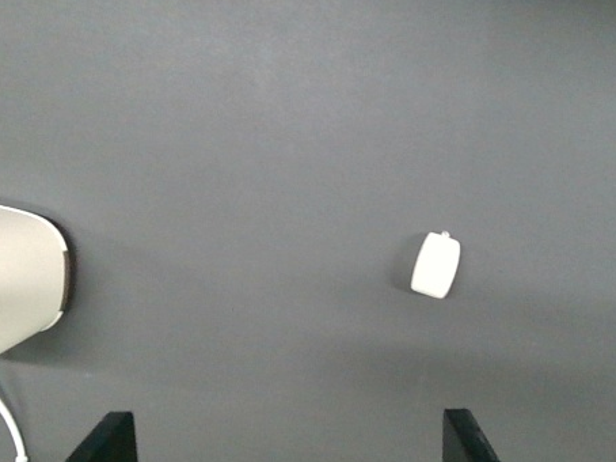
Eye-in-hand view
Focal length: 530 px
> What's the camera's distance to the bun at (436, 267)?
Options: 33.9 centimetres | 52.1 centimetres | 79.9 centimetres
52.1 centimetres
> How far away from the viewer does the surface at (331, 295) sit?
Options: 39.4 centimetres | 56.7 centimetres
56.7 centimetres
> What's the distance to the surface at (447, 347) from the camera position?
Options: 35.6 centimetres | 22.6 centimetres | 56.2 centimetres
56.2 centimetres
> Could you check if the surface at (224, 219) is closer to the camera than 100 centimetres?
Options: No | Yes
Yes
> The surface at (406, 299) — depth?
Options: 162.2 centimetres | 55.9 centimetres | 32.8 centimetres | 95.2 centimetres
55.9 centimetres
